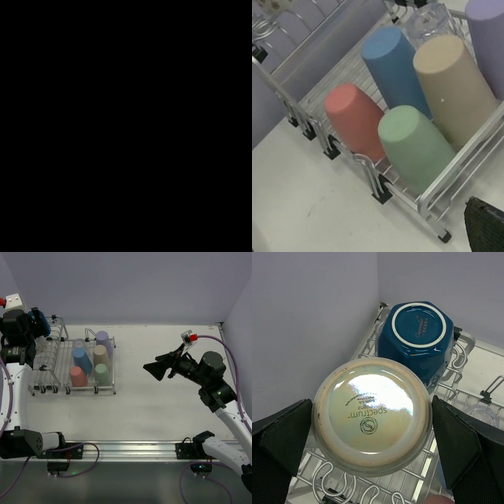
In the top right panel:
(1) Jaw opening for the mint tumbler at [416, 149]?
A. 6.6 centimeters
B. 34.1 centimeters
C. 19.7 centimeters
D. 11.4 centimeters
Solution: A. 6.6 centimeters
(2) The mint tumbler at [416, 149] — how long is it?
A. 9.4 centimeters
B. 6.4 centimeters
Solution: A. 9.4 centimeters
